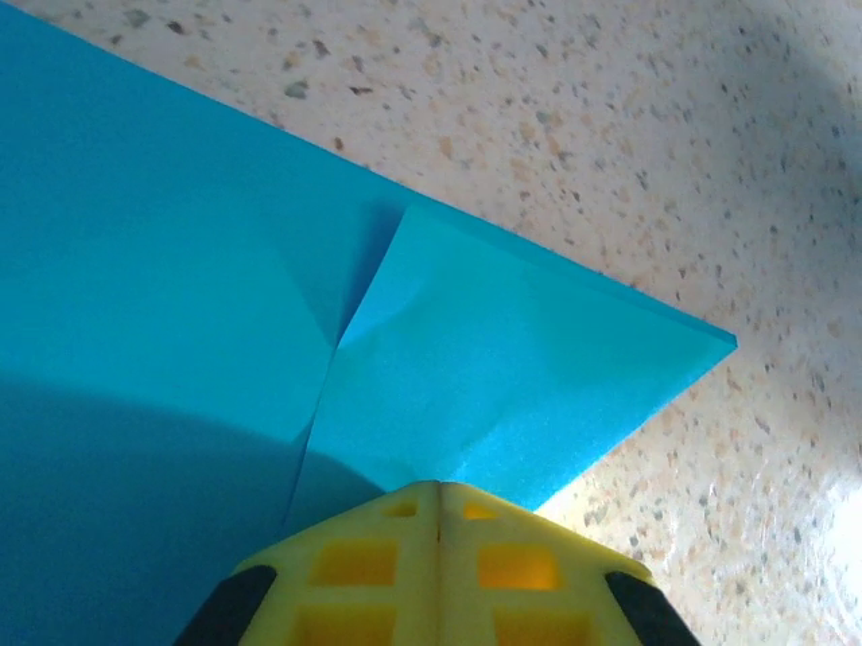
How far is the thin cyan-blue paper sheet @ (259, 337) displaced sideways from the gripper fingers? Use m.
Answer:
0.029 m left
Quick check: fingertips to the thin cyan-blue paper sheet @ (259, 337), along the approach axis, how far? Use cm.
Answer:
0.6 cm
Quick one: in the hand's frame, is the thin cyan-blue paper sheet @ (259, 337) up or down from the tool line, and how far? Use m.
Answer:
0.032 m up
